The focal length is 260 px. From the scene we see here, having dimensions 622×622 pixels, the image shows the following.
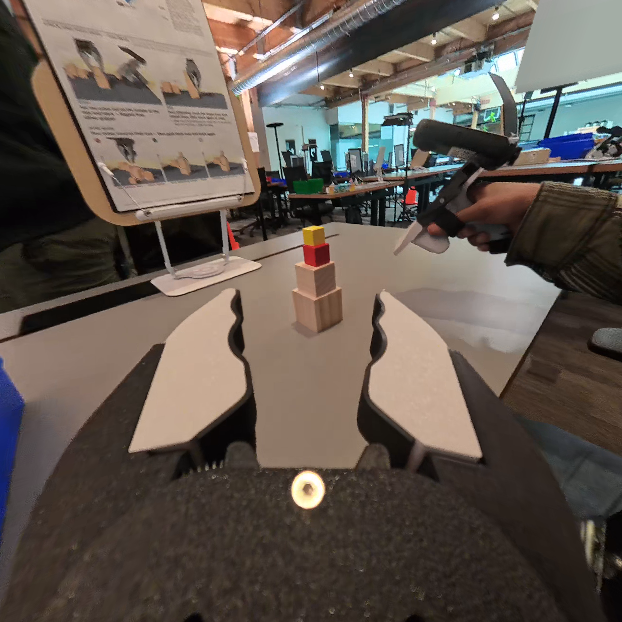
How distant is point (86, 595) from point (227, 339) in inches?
2.44

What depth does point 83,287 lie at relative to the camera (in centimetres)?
79.4

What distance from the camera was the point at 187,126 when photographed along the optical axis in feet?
1.659

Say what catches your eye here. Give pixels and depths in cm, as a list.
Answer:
- large plain wooden cube (318,309): 34.8 cm
- red cube (316,254): 32.8 cm
- smaller plain cube (315,278): 33.3 cm
- instruction sheet (142,111): 45.6 cm
- yellow cube (313,235): 32.2 cm
- grey table (437,286): 45.3 cm

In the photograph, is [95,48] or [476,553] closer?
[476,553]

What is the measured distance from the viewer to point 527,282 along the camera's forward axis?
437 mm

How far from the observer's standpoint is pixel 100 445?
5.9cm

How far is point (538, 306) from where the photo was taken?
1.203 ft

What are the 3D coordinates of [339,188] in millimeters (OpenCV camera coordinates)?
(281, -1215, 2586)

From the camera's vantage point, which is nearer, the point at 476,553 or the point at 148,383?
the point at 476,553

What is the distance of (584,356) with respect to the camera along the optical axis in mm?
1275

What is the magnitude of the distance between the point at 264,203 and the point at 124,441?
4.972m

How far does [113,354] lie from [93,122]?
37.6cm

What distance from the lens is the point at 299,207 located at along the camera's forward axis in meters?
3.414

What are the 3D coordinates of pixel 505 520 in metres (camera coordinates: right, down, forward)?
(0.037, 0.040, 0.049)

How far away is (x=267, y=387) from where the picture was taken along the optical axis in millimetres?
276

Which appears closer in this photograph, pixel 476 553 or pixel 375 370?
pixel 476 553

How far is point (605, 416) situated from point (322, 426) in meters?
1.374
